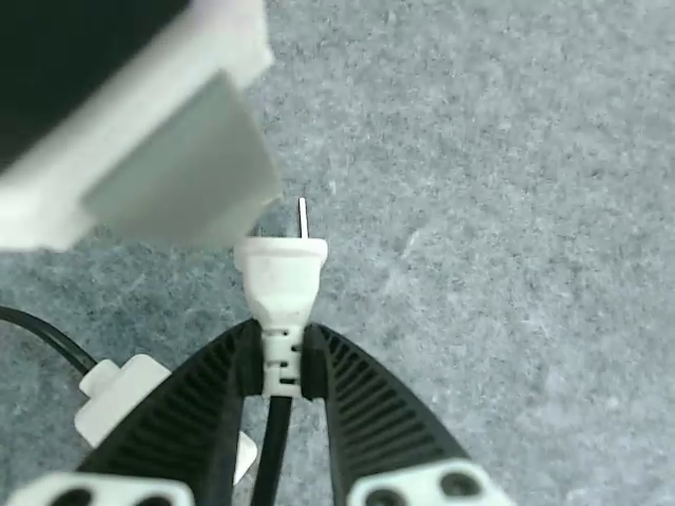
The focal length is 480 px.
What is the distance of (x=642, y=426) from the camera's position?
18.9cm

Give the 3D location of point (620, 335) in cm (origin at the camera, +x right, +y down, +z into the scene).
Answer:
(12.2, 3.7, 20.3)

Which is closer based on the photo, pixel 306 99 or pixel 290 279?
pixel 290 279

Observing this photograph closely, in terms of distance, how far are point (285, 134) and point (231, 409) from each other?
14.6cm

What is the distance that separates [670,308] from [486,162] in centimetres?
10.1

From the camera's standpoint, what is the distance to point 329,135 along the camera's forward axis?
220mm

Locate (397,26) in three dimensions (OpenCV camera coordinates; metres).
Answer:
(0.032, -0.109, 0.236)

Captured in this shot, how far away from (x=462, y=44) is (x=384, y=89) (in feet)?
0.154

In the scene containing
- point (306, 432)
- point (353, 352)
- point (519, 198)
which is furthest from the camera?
point (519, 198)

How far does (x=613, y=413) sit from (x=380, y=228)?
0.389 feet

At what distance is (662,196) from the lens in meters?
0.223

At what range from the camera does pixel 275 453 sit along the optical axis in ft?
0.381

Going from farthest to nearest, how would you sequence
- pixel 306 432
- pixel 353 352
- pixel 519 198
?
pixel 519 198, pixel 306 432, pixel 353 352

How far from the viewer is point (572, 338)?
202 millimetres

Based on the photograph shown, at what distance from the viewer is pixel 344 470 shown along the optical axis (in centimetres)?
8.2

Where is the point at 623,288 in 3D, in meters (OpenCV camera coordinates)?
(0.128, 0.017, 0.211)

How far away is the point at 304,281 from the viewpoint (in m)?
0.126

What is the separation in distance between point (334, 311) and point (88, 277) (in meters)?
0.102

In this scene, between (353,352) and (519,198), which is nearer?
(353,352)

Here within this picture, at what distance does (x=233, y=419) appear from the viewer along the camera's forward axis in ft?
0.327

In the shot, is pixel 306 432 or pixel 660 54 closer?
pixel 306 432

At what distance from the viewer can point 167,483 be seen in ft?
0.247

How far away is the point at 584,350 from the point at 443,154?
10.3 centimetres
